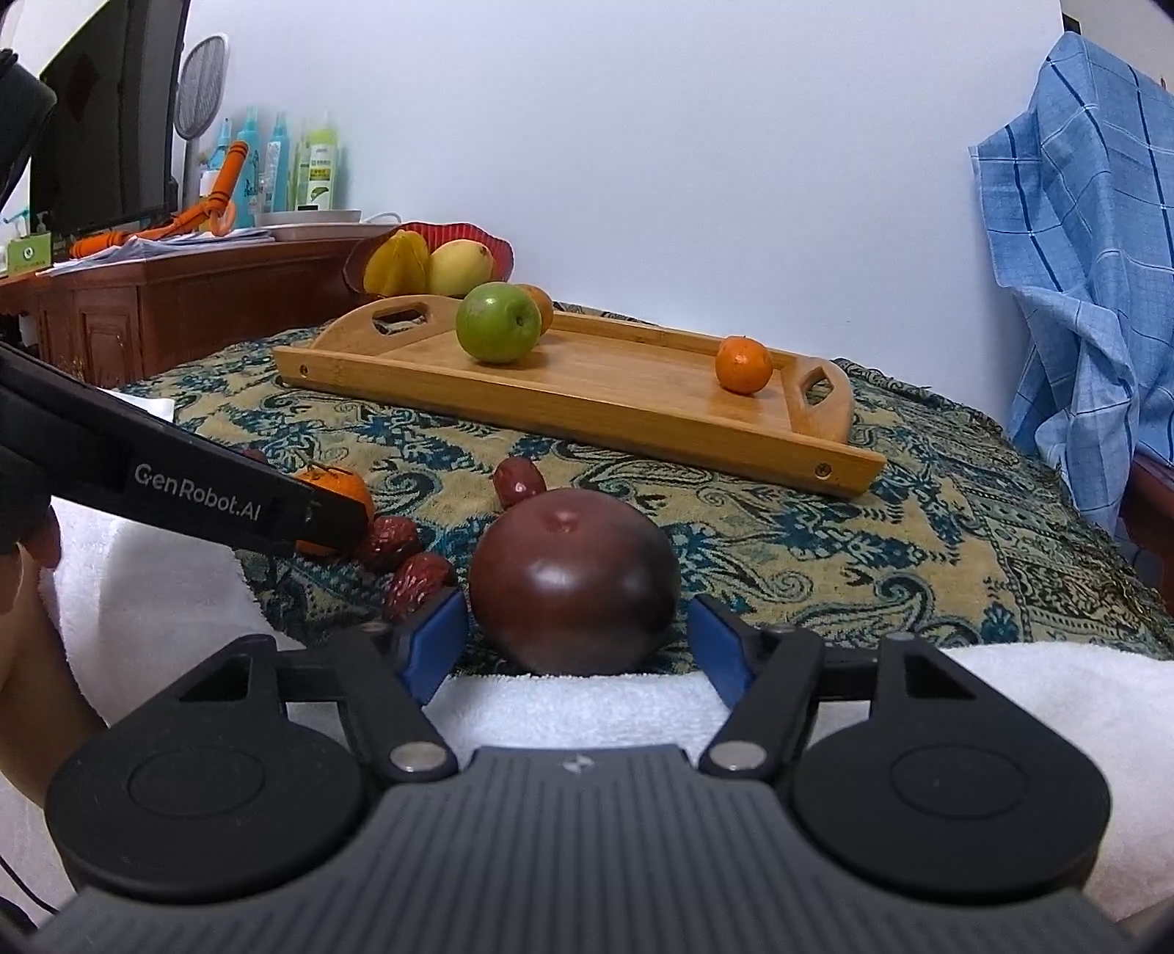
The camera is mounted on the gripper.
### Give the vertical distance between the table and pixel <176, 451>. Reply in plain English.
It's 7.4 centimetres up.

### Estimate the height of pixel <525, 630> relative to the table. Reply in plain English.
Its height is 1.6 centimetres.

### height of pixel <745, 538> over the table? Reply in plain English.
It's 0.0 centimetres up.

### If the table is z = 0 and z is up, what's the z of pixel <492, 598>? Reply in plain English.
Its height is 1.9 centimetres.

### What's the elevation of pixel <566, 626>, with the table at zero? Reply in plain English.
Its height is 2.0 centimetres.

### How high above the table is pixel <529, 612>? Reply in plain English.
It's 2.1 centimetres up.

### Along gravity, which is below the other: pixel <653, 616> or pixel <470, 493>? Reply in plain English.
It's pixel <470, 493>.

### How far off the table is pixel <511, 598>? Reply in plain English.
It's 2.2 centimetres up.

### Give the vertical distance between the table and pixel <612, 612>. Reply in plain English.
It's 2.3 centimetres up.

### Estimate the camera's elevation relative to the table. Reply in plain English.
The camera is at 11.7 centimetres.

